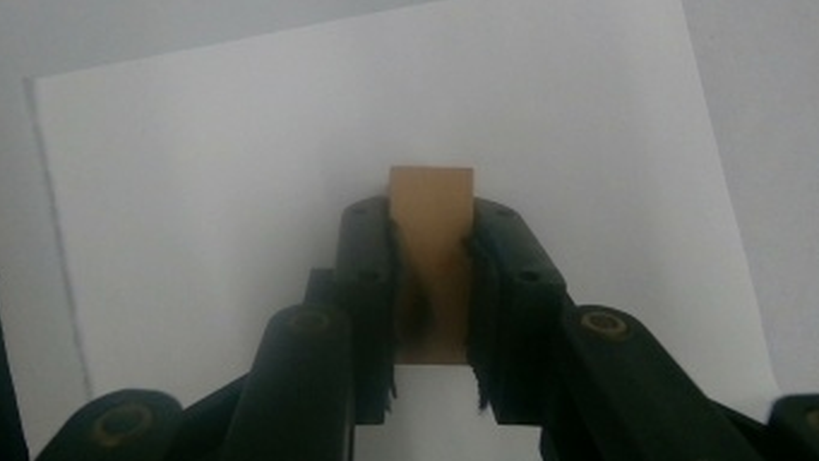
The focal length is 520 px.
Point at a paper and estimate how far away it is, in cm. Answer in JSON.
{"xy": [219, 142], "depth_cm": 11.3}
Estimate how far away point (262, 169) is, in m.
0.114
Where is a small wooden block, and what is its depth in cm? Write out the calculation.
Location: (431, 190)
Edge pixels: (431, 169), (431, 363)
Span in pixels = 363 - 169 = 194 px
Actual span ≈ 3.4 cm
Depth = focal length · actual span / span in pixels = 520 · 3.4 / 194 = 9.1 cm
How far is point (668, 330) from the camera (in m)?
0.120
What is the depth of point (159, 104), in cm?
11.2
